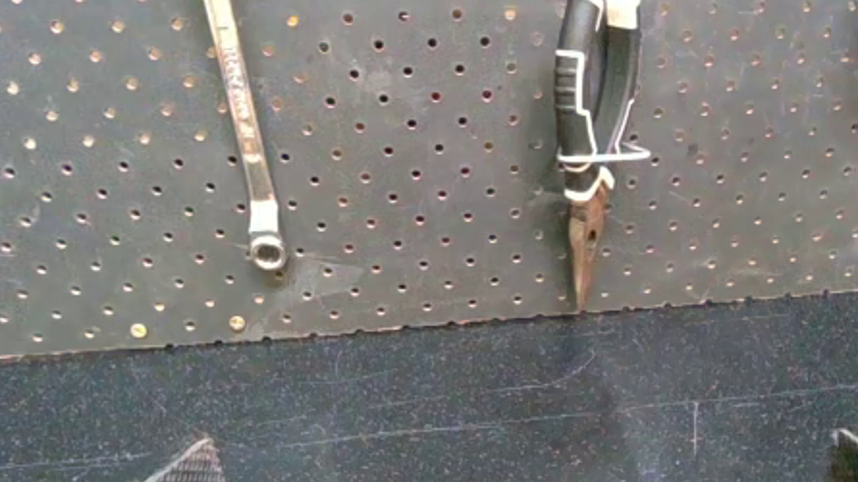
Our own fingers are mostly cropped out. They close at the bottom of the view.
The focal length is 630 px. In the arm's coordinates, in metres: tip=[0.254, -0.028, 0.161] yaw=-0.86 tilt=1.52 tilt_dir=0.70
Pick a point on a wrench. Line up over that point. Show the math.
Wrench: pixel (236, 76)
Spot straight below the gripper: below the picture
Error right in the picture ≈ -0.140 m
Error up in the picture ≈ 0.214 m
Picture right, in the arm's axes = (cos(yaw), sin(yaw)) = (cos(-0.86), sin(-0.86)) = (0.652, -0.758)
Picture up, in the arm's axes = (-sin(yaw), cos(yaw)) = (0.758, 0.652)
Move = error right * picture right + error up * picture up = -0.140 * (0.652, -0.758) + 0.214 * (0.758, 0.652) = (0.071, 0.246) m
Goal = tip + move = (0.254, -0.028) + (0.071, 0.246) = (0.325, 0.218) m
Length of the move = sqrt(0.071^2 + 0.246^2) = 0.256 m
Lined up already (within 0.02 m)? 0.256 >= 0.02, so no
